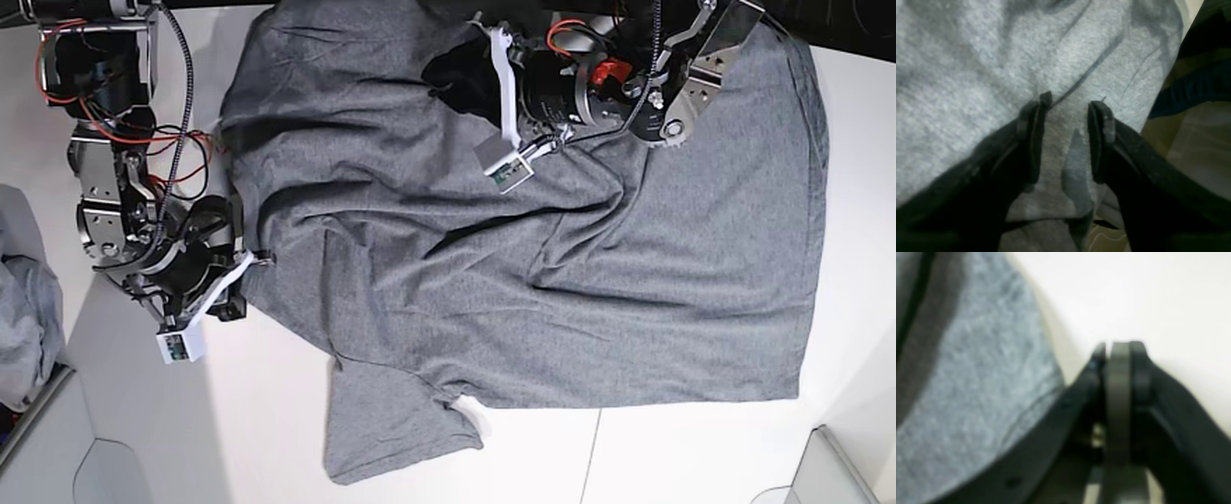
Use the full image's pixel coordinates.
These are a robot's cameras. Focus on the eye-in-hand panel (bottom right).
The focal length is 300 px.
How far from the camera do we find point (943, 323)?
0.158m

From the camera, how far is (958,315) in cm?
15.6

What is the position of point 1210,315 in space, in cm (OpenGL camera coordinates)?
(6.4, 2.8, -12.1)

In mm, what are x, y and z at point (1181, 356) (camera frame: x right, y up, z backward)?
(50, 9, -121)

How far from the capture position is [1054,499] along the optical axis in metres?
0.068

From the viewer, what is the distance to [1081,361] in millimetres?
131

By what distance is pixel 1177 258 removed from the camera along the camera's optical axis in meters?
0.130

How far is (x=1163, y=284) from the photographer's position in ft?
0.424

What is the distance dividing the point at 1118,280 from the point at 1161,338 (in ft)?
0.112

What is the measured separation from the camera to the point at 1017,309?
14.6 centimetres

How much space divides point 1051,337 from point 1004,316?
0.085ft

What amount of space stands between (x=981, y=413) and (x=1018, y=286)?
61mm

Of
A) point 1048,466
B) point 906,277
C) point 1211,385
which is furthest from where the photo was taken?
point 906,277

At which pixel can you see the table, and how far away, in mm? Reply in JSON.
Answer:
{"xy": [1156, 265], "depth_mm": 132}

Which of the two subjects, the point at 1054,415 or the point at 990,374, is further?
the point at 990,374

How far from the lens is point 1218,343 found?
118mm

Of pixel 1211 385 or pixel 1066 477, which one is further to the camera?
pixel 1211 385

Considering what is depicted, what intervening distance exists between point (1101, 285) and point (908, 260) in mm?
94
